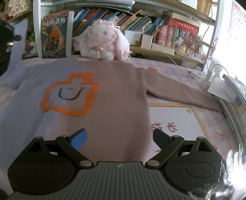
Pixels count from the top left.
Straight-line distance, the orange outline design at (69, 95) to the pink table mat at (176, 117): 263 mm.
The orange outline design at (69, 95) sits 258 mm from the camera.
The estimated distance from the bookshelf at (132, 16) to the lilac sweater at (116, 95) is 446 mm.
